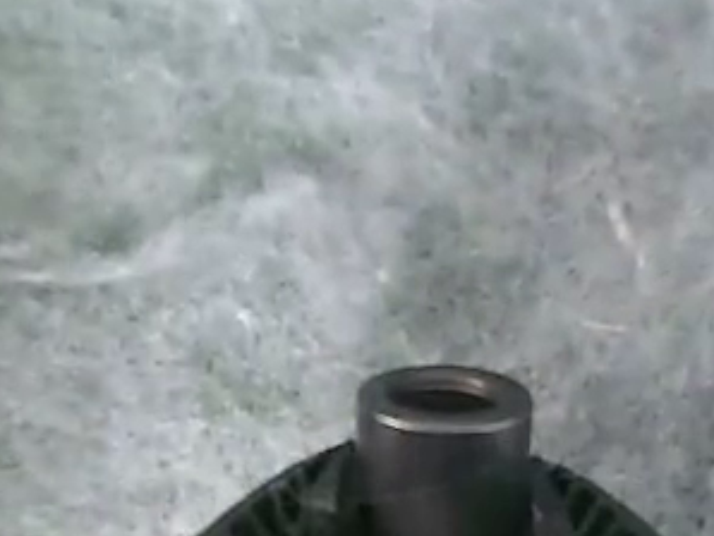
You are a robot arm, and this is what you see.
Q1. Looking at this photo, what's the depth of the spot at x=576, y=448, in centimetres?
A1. Approximately 12.9 cm.

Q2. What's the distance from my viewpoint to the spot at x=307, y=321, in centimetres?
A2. 13.4 cm from the camera.

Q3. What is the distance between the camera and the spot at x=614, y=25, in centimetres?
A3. It's 12.2 cm away.

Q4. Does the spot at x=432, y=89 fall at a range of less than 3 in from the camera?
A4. no

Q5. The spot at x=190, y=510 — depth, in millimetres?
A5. I'd say 139 mm.

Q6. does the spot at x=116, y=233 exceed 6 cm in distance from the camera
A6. yes

